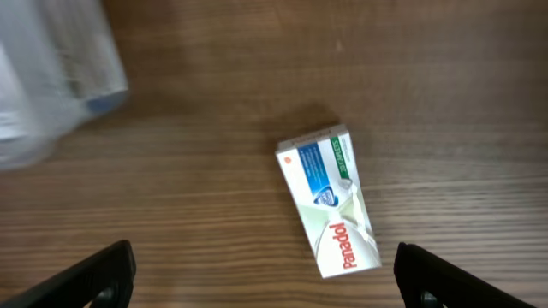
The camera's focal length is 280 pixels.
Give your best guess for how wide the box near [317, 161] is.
4.8 centimetres
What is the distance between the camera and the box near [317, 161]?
19.0 centimetres
